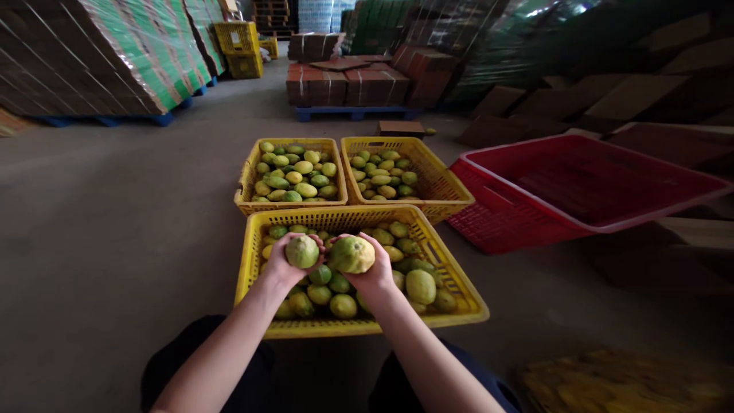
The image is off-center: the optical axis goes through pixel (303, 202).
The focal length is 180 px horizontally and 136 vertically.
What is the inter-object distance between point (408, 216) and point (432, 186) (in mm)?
299

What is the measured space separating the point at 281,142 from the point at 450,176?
0.68 m

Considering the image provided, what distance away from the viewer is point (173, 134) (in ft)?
4.58

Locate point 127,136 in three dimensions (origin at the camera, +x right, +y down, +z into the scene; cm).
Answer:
(-128.3, -63.8, 132.1)

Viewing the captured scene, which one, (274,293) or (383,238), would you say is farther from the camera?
(383,238)

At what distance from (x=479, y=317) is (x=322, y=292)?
0.32 meters

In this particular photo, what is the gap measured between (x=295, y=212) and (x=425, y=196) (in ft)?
1.98

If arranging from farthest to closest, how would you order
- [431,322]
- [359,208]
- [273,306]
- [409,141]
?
[409,141] → [359,208] → [431,322] → [273,306]

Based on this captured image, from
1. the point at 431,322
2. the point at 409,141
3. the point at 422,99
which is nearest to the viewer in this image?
the point at 431,322

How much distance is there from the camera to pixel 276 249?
289 millimetres

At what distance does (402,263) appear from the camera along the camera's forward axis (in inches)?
20.54

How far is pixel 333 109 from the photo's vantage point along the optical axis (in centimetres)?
136.7

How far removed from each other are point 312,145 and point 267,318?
0.83 m

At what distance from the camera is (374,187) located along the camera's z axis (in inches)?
31.39

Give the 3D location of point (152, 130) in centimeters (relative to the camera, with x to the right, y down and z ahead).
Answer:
(-119.4, -75.2, 143.4)

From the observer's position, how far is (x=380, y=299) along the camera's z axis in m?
0.25

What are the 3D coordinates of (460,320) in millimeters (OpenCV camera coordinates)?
(296, 297, 345)

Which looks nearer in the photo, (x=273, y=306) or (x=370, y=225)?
(x=273, y=306)

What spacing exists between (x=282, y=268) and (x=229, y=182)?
872 millimetres

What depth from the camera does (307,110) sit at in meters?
1.40

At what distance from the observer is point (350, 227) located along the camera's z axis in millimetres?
655

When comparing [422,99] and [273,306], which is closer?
[273,306]

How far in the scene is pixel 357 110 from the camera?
138.3cm
